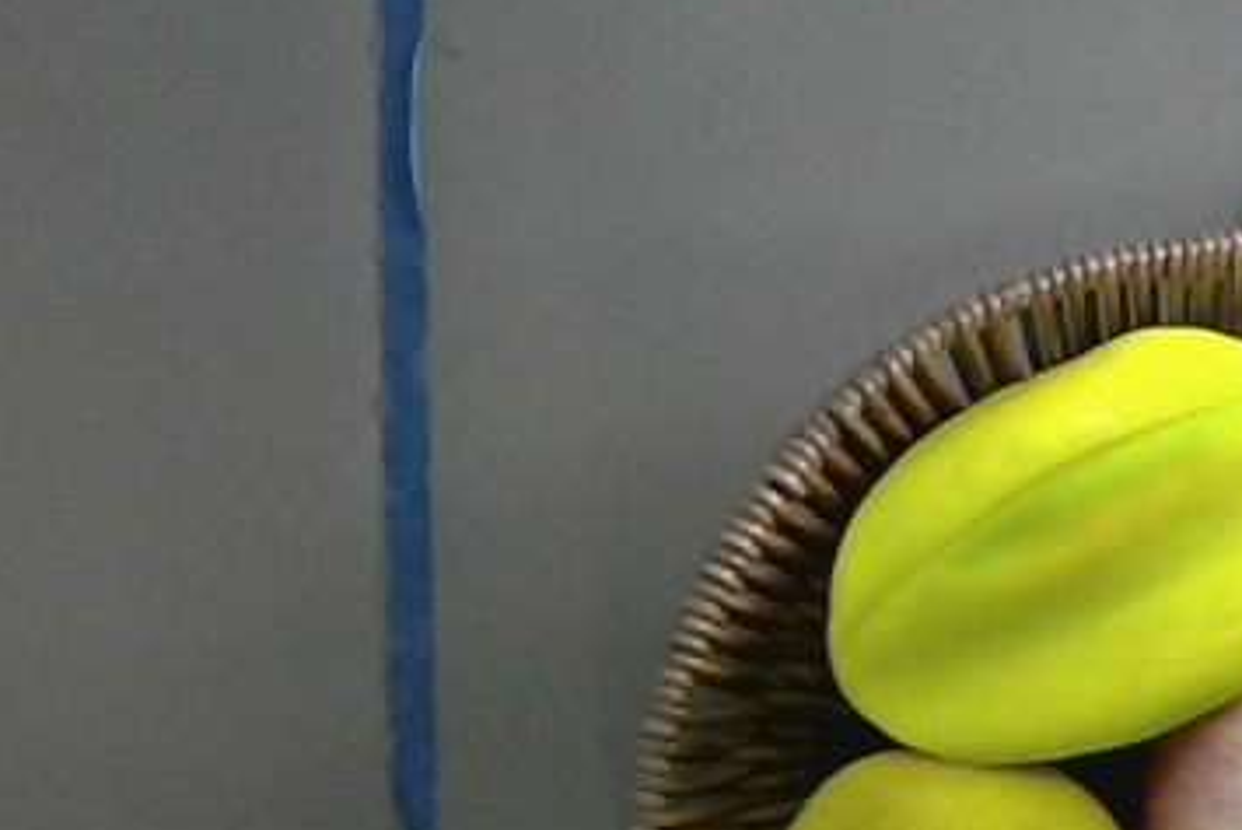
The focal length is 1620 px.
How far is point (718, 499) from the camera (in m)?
0.34
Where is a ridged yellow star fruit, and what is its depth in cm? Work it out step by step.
Pixel: (1117, 541)
Edges: (1022, 383), (1172, 723)
Size in pixels = √((1172 − 1022)² + (723 − 383)²) = 372 px
True size ≈ 6.7 cm
Distance from the camera = focal length × true size / size in pixels = 1620 × 6.7 / 372 = 29.2 cm
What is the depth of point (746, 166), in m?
0.35
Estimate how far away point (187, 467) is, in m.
0.34
